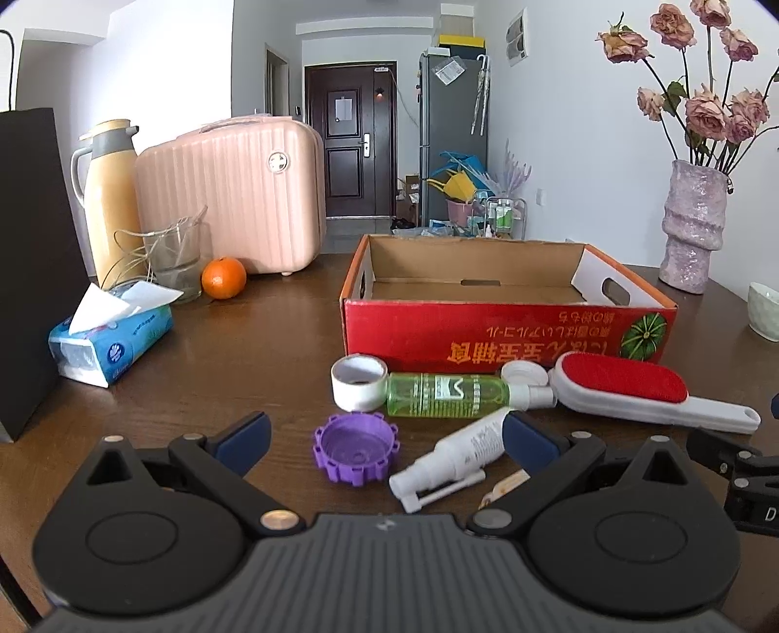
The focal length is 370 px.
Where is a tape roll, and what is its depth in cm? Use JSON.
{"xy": [358, 387], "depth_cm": 26.4}
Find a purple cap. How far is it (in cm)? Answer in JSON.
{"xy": [354, 453], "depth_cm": 22.7}
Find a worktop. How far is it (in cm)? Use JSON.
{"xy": [252, 369], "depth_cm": 32.6}
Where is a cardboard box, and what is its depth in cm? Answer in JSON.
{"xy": [506, 331], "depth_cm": 29.2}
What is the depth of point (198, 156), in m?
0.44
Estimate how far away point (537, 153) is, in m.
1.74
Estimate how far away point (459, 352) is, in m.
0.30
